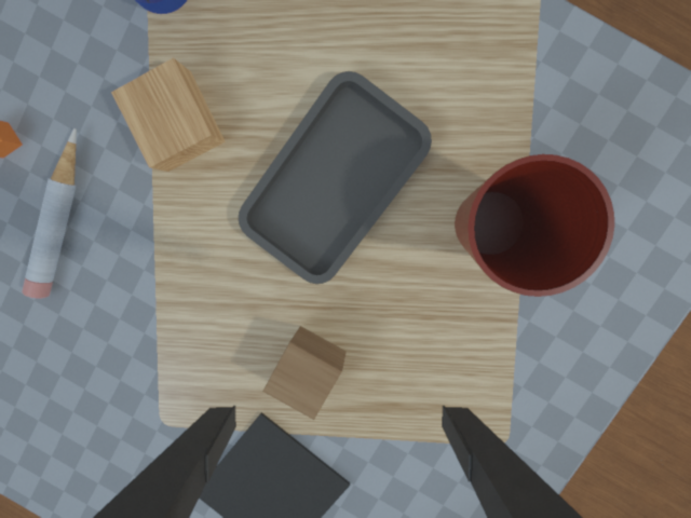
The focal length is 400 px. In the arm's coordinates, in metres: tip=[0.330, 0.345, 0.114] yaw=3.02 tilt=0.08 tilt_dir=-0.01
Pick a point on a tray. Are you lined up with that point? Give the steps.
Tray: at (334, 177)
Going straight down, the gripper lands at: (358, 303)
Offset right in the image ≈ -0.018 m
Offset up in the image ≈ 0.091 m
Image right, in the arm's axes = (cos(yaw), sin(yaw)) = (cos(3.02), sin(3.02)) = (-0.993, 0.121)
Image up, in the arm's axes = (-sin(yaw), cos(yaw)) = (-0.121, -0.993)
Move = offset right * image right + offset up * image up = -0.018 * (-0.993, 0.121) + 0.091 * (-0.121, -0.993) = (0.007, -0.093) m
Target = tip + move = (0.330, 0.345) + (0.007, -0.093) = (0.337, 0.252) m
Length of the move = sqrt(0.007^2 + (-0.093)^2) = 0.093 m
Lined up (within 0.02 m)? 0.093 >= 0.02, so no
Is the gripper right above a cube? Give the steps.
Cube: at (306, 372)
Going straight down, the gripper lands at: (358, 303)
Offset right in the image ≈ -0.032 m
Offset up in the image ≈ -0.039 m
Image right, in the arm's axes = (cos(yaw), sin(yaw)) = (cos(3.02), sin(3.02)) = (-0.993, 0.121)
Image up, in the arm's axes = (-sin(yaw), cos(yaw)) = (-0.121, -0.993)
Move = offset right * image right + offset up * image up = -0.032 * (-0.993, 0.121) + (-0.039) * (-0.121, -0.993) = (0.036, 0.035) m
Target = tip + move = (0.330, 0.345) + (0.036, 0.035) = (0.366, 0.380) m
Length of the move = sqrt(0.036^2 + 0.035^2) = 0.050 m
Lined up (within 0.02 m)? 0.050 >= 0.02, so no
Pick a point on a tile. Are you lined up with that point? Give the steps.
Tile: at (272, 477)
Going straight down, the gripper lands at: (358, 303)
Offset right in the image ≈ -0.065 m
Offset up in the image ≈ -0.140 m
Image right, in the arm's axes = (cos(yaw), sin(yaw)) = (cos(3.02), sin(3.02)) = (-0.993, 0.121)
Image up, in the arm's axes = (-sin(yaw), cos(yaw)) = (-0.121, -0.993)
Move = offset right * image right + offset up * image up = -0.065 * (-0.993, 0.121) + (-0.140) * (-0.121, -0.993) = (0.081, 0.131) m
Target = tip + move = (0.330, 0.345) + (0.081, 0.131) = (0.411, 0.476) m
Length of the move = sqrt(0.081^2 + 0.131^2) = 0.154 m
Lined up (within 0.02 m)? 0.154 >= 0.02, so no
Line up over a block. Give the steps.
Block: at (167, 116)
Going straight down, the gripper lands at: (358, 303)
Offset right in the image ≈ -0.128 m
Offset up in the image ≈ 0.129 m
Image right, in the arm's axes = (cos(yaw), sin(yaw)) = (cos(3.02), sin(3.02)) = (-0.993, 0.121)
Image up, in the arm's axes = (-sin(yaw), cos(yaw)) = (-0.121, -0.993)
Move = offset right * image right + offset up * image up = -0.128 * (-0.993, 0.121) + 0.129 * (-0.121, -0.993) = (0.111, -0.144) m
Target = tip + move = (0.330, 0.345) + (0.111, -0.144) = (0.441, 0.201) m
Length of the move = sqrt(0.111^2 + (-0.144)^2) = 0.182 m
Lined up to begin with (within 0.02 m)? 0.182 >= 0.02, so no
